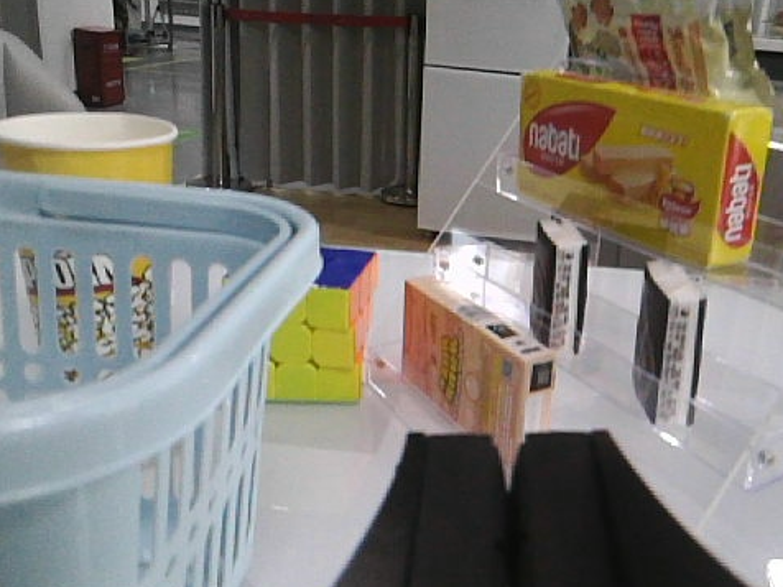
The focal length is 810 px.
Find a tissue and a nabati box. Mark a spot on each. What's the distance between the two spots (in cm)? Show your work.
Tissue: at (560, 285), depth ~ 49.9 cm
Nabati box: at (639, 163), depth ~ 50.3 cm
Gap across the image ~ 9.0 cm
Depth gap = 50.3 - 49.9 = 0.4 cm
Distance = sqrt(gap across the image**2 + depth gap**2) = sqrt(9.0**2 + 0.4**2) = 9.0 cm
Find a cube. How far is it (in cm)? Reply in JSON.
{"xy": [321, 329], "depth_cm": 56.3}
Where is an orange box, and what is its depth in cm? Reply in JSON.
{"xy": [467, 367], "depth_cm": 53.1}
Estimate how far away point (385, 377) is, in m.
0.607
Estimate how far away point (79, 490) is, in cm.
21.6
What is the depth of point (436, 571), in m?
0.083
